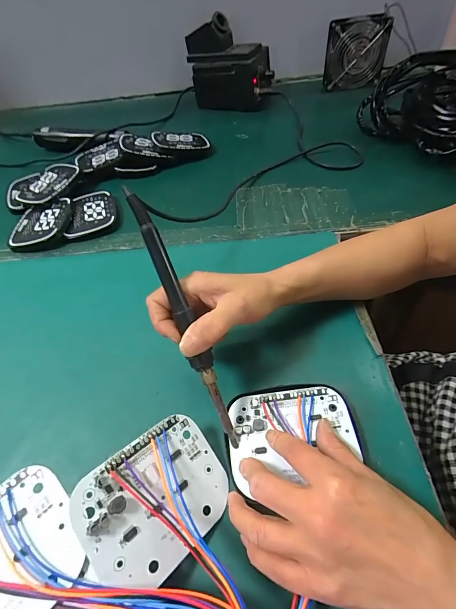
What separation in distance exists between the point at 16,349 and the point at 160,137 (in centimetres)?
44.9

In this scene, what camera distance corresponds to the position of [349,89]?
72.2cm

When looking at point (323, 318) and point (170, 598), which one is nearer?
point (170, 598)

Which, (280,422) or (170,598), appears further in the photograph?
(280,422)

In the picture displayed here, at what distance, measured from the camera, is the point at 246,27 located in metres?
0.642

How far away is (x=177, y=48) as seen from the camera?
702 millimetres

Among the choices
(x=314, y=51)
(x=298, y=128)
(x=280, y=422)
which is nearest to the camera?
(x=280, y=422)

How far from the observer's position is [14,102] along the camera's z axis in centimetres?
87.5

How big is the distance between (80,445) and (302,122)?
680mm

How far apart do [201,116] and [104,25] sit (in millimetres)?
244

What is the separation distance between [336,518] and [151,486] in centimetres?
12.5

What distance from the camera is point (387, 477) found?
24.6cm

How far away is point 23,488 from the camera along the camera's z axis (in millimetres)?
218

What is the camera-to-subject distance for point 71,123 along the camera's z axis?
800 millimetres

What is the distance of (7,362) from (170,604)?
0.282 metres

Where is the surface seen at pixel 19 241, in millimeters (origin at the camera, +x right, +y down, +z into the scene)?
(-302, -91, 458)

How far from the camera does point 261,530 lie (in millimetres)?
199

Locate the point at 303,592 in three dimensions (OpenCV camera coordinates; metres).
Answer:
(0.045, 0.171, 0.188)

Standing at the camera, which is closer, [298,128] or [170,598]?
[170,598]

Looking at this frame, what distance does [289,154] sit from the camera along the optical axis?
1.995 feet

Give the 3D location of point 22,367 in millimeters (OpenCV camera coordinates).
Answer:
(-219, 66, 336)

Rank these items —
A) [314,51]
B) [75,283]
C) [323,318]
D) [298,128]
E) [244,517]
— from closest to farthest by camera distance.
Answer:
[244,517]
[323,318]
[75,283]
[298,128]
[314,51]

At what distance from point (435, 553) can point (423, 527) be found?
1.2 cm
